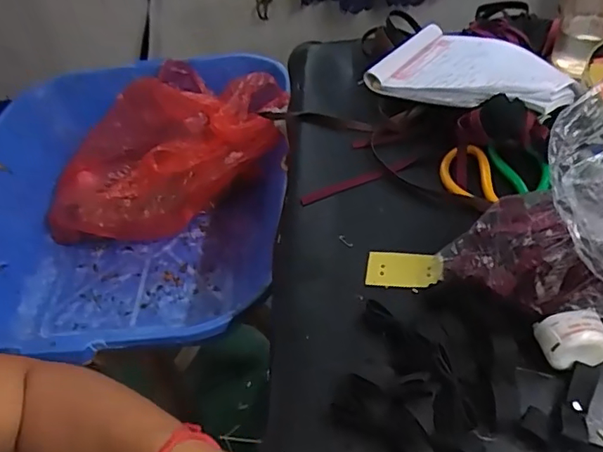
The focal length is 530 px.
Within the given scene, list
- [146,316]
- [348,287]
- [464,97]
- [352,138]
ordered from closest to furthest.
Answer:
1. [348,287]
2. [464,97]
3. [352,138]
4. [146,316]

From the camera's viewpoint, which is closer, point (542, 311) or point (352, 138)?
point (542, 311)

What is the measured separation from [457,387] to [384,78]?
0.385m

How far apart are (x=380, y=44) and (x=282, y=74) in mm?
267

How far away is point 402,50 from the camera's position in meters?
0.644

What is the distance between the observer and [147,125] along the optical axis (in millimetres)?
983

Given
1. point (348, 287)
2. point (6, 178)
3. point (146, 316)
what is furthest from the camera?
point (6, 178)

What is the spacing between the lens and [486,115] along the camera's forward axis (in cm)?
49.3

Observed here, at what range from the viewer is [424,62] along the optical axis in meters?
0.625

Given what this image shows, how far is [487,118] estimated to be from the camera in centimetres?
49.7

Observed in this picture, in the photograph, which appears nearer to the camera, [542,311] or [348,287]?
[542,311]

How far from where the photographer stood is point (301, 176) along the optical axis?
58.3 cm

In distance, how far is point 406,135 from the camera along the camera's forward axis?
1.927 feet

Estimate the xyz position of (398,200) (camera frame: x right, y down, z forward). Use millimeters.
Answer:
(98, -26, 530)

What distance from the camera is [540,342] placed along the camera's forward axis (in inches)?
15.01

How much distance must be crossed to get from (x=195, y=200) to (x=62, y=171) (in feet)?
0.970

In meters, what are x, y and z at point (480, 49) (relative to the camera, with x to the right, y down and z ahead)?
(0.203, -0.200, 0.594)

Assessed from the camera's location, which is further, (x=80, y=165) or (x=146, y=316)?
(x=80, y=165)

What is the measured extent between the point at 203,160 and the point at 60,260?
0.309 meters

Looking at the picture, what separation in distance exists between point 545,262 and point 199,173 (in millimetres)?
611

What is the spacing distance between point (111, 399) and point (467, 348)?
0.253m

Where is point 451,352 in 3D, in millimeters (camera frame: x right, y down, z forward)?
(115, 97, 402)

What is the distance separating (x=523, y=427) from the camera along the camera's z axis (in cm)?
36.5
